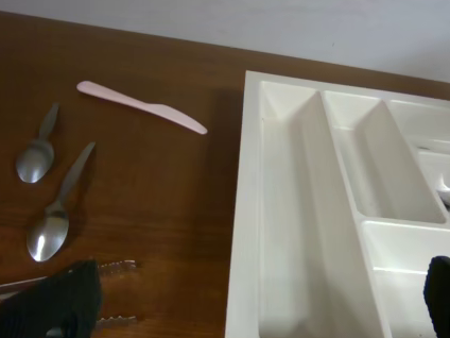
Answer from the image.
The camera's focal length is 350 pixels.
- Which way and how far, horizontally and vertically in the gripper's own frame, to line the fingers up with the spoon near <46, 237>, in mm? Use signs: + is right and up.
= (-161, -92)
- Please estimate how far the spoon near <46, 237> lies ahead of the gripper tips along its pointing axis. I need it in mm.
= 127
